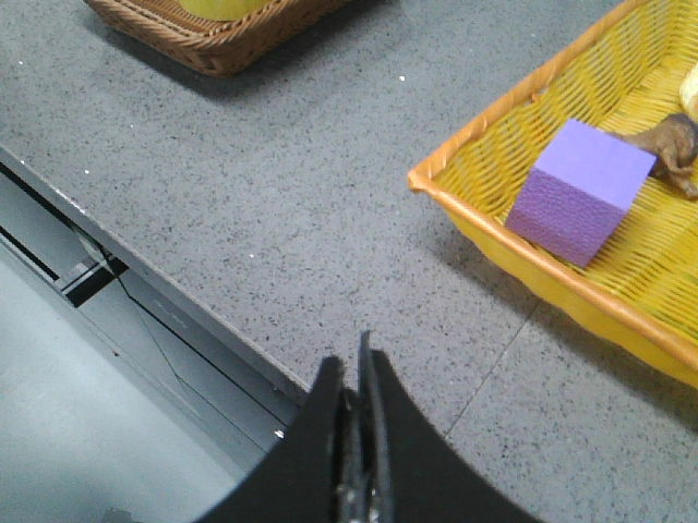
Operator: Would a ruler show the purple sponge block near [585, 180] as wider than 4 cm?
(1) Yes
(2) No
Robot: 1
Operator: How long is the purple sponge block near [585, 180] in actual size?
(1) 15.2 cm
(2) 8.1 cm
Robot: 2
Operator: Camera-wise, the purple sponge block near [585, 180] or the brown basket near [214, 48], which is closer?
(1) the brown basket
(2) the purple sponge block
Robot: 2
